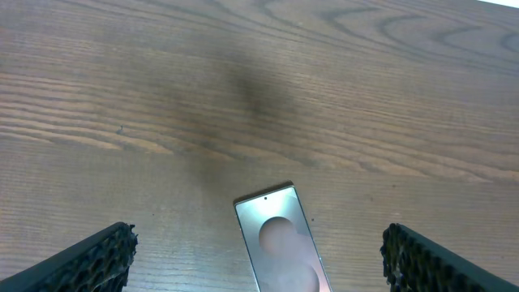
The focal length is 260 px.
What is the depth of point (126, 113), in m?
0.320
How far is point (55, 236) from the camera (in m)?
0.269
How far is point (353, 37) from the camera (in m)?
0.415
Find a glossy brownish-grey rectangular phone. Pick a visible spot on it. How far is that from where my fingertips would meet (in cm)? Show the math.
Where the fingertips would meet: at (259, 239), depth ≈ 9.5 cm
Glossy brownish-grey rectangular phone: at (285, 259), depth ≈ 29.1 cm
Forward = object depth - fingertip depth = 29.1 - 9.5 = 19.6 cm
Right of the fingertips ≈ 2.8 cm
Down from the fingertips ≈ 9.1 cm
Distance = sqrt(forward^2 + right^2 + down^2) = sqrt(19.6^2 + 2.8^2 + 9.1^2) = 21.8 cm
